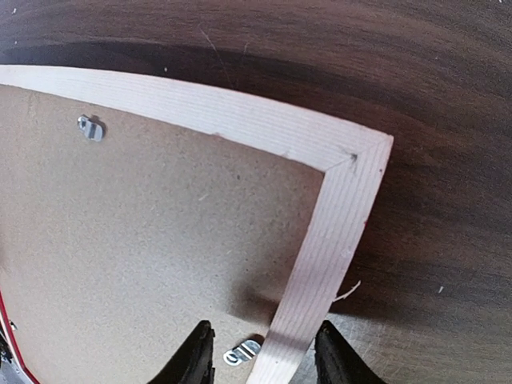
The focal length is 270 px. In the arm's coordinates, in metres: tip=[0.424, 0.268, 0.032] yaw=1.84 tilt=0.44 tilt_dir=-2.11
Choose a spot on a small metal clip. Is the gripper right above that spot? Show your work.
Small metal clip: pixel (248, 350)
Spot straight below the gripper: (264, 335)
Gap right in the image ≈ -0.012 m
Gap up in the image ≈ -0.020 m
Image right, in the arm's axes = (cos(yaw), sin(yaw)) = (cos(1.84), sin(1.84)) = (-0.266, 0.964)
Image up, in the arm's axes = (-sin(yaw), cos(yaw)) = (-0.964, -0.266)
Move = gap right × image right + gap up × image up = -0.012 × (-0.266, 0.964) + (-0.020) × (-0.964, -0.266) = (0.022, -0.006) m
New position = tip + move = (0.424, 0.268) + (0.022, -0.006) = (0.446, 0.262) m
Length of the move = √(0.022² + (-0.006)²) = 0.023 m
Lined up (within 0.02 m)? 0.023 ≥ 0.02, so no
